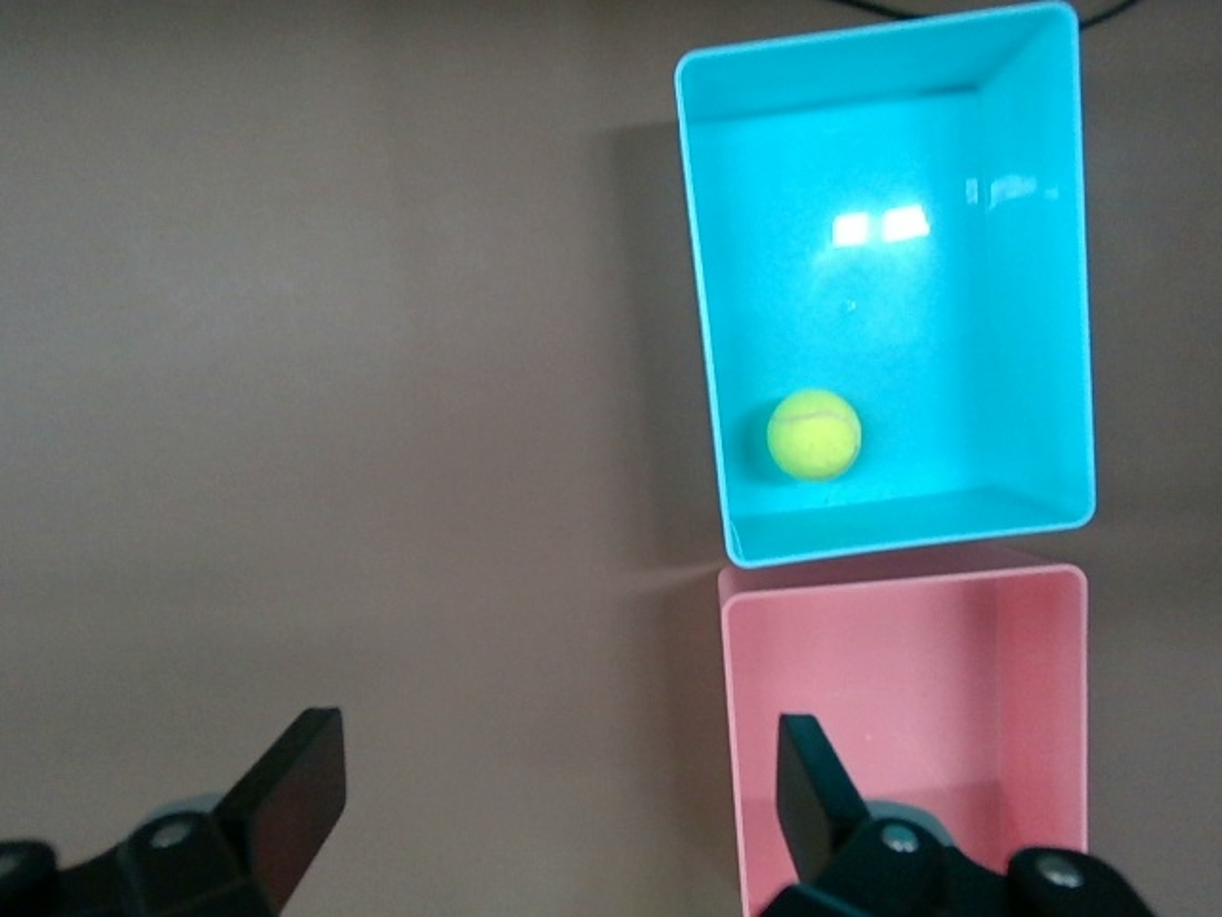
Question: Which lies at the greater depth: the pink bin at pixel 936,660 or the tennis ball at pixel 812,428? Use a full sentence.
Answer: Ranking the pink bin at pixel 936,660 and the tennis ball at pixel 812,428 by depth, the farther comes out as the pink bin.

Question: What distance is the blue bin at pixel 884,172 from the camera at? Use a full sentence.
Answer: From where the picture was taken, the blue bin at pixel 884,172 is about 54.6 centimetres away.

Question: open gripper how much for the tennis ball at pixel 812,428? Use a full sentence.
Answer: The tennis ball at pixel 812,428 has a width of 6.4 centimetres.

